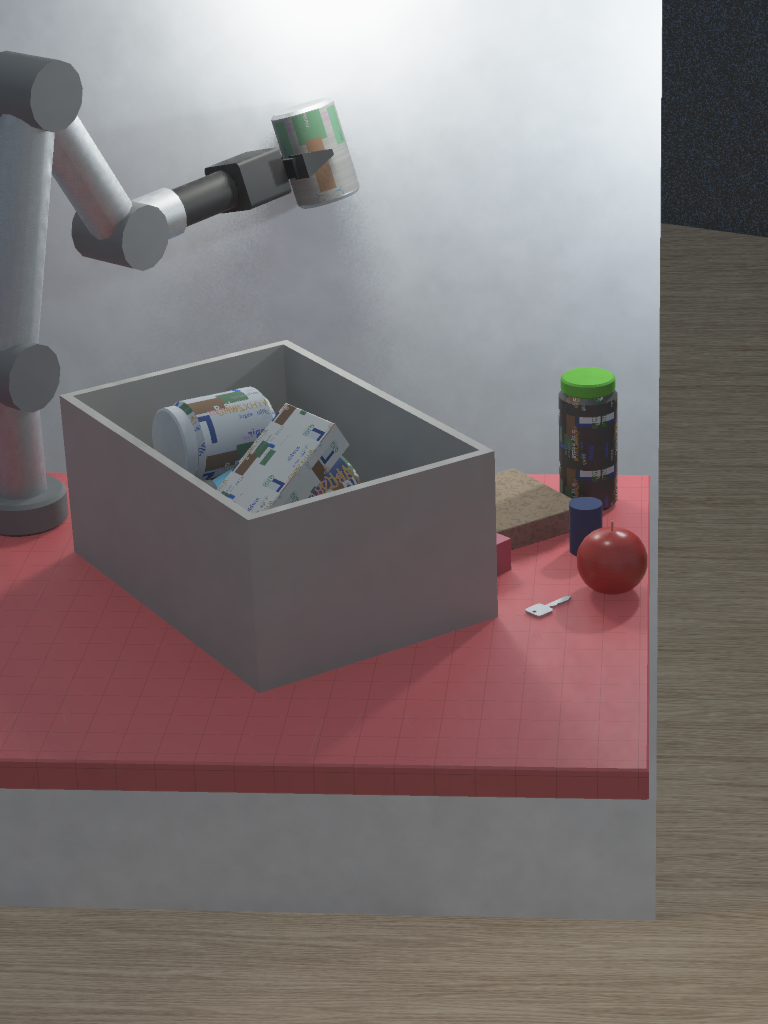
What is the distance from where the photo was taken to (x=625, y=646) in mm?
2320

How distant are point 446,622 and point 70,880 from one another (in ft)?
3.819

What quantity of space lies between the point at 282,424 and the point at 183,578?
0.561ft

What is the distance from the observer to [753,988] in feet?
10.280

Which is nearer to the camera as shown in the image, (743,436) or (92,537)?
(92,537)

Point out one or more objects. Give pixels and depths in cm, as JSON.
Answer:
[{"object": "cylinder", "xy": [583, 520], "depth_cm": 248.5}, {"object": "jar", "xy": [588, 435], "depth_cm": 255.8}]

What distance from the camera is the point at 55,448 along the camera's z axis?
10.142 ft

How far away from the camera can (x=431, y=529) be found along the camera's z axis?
230.8 cm

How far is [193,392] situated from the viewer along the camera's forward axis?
2563mm

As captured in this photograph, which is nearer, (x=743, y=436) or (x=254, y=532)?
(x=254, y=532)

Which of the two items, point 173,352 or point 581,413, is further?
point 173,352

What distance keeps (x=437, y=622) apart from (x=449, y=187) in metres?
0.737

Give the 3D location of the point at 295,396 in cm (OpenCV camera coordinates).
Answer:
(-9.2, -11.9, 260.8)

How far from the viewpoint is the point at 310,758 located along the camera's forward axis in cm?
215.0

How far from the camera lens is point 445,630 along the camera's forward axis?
7.730 ft

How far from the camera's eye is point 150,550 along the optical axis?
2393mm

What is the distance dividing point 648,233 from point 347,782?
100.0 cm

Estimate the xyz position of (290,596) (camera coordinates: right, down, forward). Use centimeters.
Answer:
(-8.3, 7.5, 224.6)
